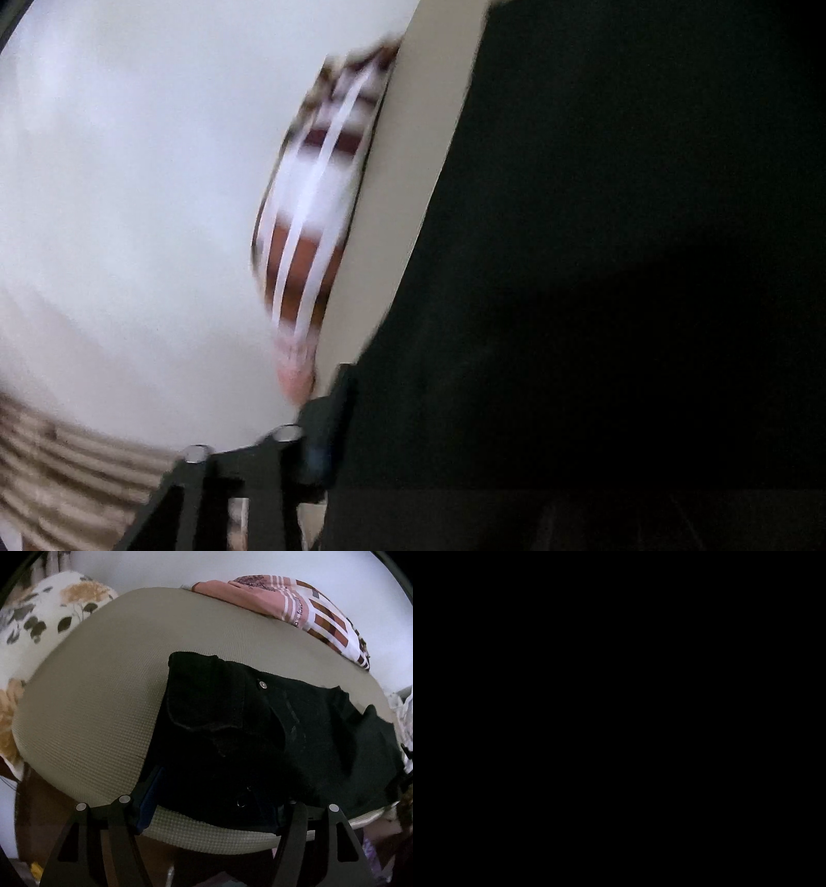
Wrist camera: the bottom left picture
The z-distance from the camera to the spot at [173, 815] is 11.8 cm.
The distance from the spot at [93, 664] to the spot at [140, 748] is 15.8 cm.
From where the picture was taken, the spot at [178, 597] is about 31.8 cm away.
Seen from the camera, of the spot at [93, 664] and the spot at [140, 748] the further one is the spot at [93, 664].
